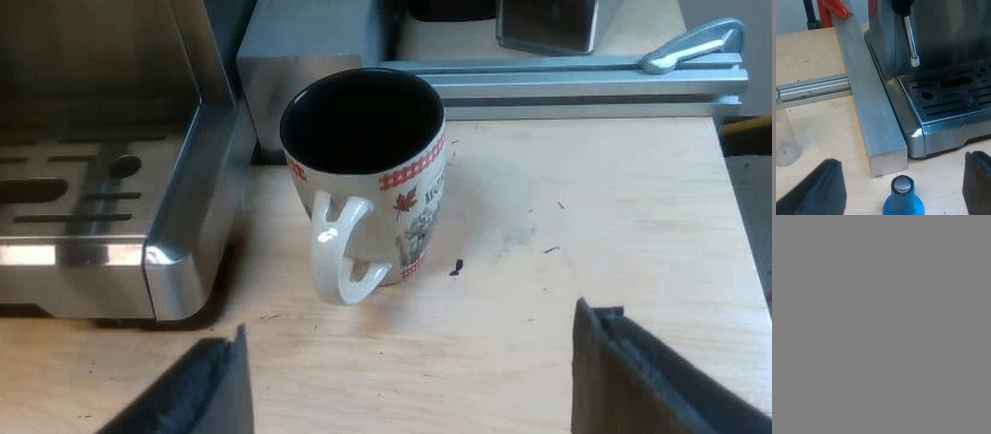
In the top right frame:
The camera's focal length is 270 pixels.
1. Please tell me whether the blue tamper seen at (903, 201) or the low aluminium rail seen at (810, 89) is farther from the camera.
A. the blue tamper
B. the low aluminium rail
B
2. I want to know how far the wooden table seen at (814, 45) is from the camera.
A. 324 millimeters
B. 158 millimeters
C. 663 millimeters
C
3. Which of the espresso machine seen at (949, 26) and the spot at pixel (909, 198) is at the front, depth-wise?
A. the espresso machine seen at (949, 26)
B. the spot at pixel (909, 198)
B
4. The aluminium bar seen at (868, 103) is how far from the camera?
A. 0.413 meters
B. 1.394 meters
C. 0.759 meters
A
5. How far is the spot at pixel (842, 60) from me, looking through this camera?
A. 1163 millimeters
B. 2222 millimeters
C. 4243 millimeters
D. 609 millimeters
D
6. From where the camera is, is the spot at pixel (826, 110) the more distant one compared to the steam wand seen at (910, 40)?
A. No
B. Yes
B
